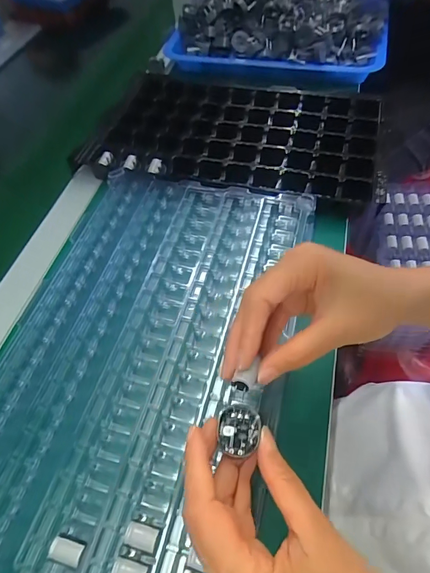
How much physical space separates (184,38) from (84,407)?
0.579 m

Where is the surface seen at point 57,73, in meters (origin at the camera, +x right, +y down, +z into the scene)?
(-0.493, -0.668, 1.183)

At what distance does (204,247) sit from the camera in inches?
14.71

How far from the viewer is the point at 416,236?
0.528 metres

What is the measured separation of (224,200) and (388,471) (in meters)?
0.316

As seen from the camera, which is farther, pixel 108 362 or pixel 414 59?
pixel 414 59

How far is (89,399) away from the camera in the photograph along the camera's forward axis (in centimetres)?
29.7

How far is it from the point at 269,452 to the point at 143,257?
0.753 ft

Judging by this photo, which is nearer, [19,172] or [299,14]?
[299,14]

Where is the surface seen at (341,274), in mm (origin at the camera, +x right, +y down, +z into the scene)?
(72, -7, 215)

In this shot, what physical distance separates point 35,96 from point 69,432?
125.3 cm

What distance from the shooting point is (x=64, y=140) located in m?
1.379

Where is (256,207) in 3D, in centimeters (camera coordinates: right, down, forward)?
(4.3, -8.3, 39.9)

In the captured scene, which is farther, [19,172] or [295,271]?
[19,172]

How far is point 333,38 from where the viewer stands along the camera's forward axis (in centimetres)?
55.1

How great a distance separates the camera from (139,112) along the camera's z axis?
50.8 centimetres

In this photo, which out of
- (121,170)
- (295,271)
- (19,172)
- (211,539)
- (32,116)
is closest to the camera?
(211,539)

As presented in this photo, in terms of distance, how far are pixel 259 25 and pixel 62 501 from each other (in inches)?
24.75

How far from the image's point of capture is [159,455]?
0.270 m

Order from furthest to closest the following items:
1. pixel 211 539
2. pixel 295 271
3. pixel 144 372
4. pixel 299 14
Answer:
pixel 299 14 > pixel 144 372 > pixel 295 271 > pixel 211 539

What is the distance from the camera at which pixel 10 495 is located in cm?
26.4

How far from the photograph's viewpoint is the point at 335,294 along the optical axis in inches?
8.45

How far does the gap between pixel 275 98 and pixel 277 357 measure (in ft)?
1.370
